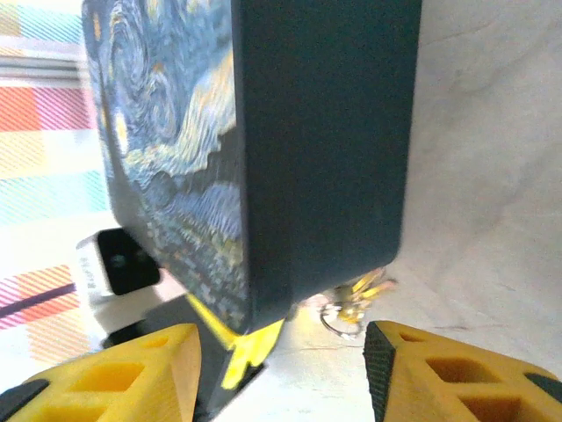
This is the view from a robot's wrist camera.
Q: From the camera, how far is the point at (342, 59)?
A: It's 9.8 cm away.
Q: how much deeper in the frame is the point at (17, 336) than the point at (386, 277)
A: About 44.9 cm.
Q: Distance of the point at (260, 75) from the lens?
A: I'd say 8.3 cm.
